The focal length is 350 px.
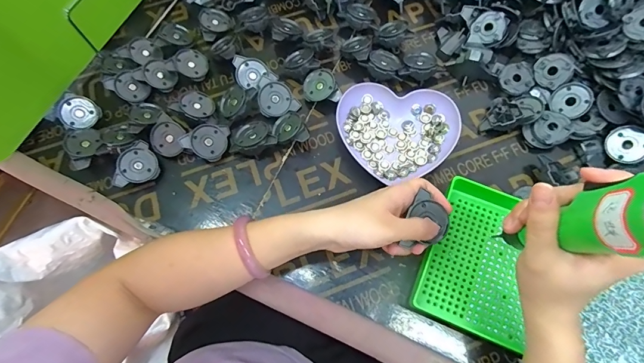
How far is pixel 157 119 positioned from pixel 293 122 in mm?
169

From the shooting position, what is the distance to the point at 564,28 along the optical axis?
426 mm

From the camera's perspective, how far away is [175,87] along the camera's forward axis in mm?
470

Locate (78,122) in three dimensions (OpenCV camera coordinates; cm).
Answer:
(-31.1, -7.5, 44.3)

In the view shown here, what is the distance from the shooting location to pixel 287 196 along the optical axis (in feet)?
1.38

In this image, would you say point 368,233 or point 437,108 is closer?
point 368,233

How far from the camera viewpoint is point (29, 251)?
563 mm

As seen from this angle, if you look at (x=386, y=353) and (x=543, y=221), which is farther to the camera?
(x=386, y=353)

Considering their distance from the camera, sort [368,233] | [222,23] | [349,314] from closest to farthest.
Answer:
[368,233], [349,314], [222,23]

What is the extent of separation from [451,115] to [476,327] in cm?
24.6

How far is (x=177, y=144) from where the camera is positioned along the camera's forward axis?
429 mm

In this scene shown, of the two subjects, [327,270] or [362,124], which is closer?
[327,270]

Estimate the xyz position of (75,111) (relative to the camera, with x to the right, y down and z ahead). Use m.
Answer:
(-0.312, -0.088, 0.439)

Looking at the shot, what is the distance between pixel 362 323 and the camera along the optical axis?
13.88 inches

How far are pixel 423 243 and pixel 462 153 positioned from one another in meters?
0.15

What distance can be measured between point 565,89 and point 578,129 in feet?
0.17

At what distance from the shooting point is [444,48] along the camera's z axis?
475 millimetres

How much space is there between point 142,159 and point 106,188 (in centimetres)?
5.9

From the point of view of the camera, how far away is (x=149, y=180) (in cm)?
42.2

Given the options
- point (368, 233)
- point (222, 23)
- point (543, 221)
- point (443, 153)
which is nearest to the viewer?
point (543, 221)

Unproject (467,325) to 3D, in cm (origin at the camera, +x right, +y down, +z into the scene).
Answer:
(14.8, 14.5, 35.2)

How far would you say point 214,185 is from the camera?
1.389 feet

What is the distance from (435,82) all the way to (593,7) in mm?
186
